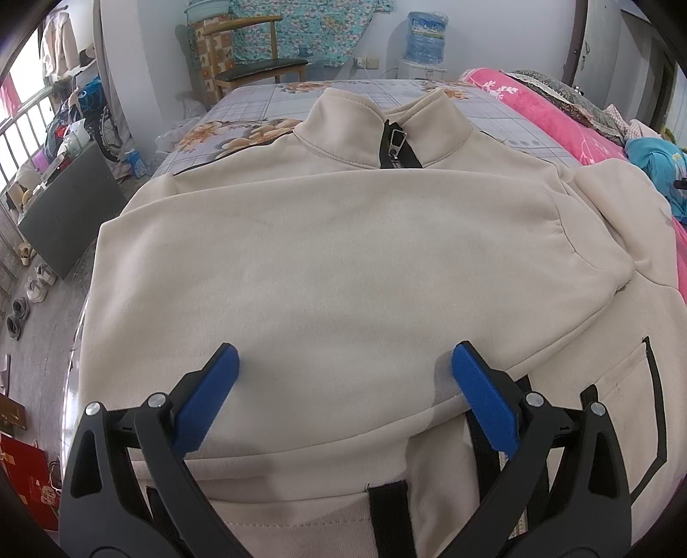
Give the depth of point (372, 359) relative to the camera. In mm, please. 107 mm.
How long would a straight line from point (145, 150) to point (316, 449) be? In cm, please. Best guess: 172.9 cm.
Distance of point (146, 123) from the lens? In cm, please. Point (146, 123) sits about 100.1 cm away.
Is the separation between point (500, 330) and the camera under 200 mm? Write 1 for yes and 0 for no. 1
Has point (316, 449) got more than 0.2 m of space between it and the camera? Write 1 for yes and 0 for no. 0
